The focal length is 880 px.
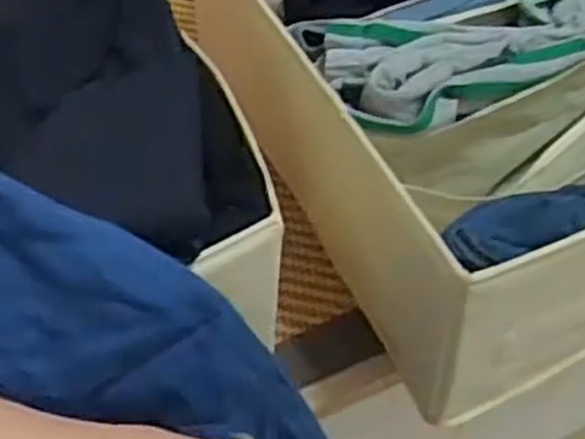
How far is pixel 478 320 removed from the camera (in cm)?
48.6

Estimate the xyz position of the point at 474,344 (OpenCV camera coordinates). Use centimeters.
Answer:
(10.2, 6.9, 50.5)

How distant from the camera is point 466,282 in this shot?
0.459 metres

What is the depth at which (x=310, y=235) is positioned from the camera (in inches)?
26.86

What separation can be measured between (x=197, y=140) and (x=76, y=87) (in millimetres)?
81

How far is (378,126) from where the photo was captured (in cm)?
55.9

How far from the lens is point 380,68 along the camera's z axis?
1.827 ft

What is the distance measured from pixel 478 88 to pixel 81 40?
9.94 inches

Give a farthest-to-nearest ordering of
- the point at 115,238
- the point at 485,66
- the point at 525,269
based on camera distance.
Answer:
the point at 485,66 > the point at 525,269 > the point at 115,238

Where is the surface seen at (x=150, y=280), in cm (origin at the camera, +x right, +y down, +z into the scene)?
(-6.8, 2.9, 42.3)

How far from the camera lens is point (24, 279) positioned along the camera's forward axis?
1.255 ft

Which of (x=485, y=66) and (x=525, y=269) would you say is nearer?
(x=525, y=269)

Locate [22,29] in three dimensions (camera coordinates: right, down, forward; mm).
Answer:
(-162, -114, 515)

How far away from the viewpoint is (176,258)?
43.3 centimetres

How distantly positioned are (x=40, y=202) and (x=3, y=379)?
96 millimetres

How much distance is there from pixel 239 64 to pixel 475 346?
0.325 m

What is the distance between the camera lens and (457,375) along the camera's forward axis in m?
0.529

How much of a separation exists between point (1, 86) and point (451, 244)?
26.6 cm

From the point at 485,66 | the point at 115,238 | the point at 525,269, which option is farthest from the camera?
the point at 485,66

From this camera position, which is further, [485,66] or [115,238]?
[485,66]

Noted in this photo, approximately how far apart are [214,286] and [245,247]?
2.6 centimetres

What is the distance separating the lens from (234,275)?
461mm
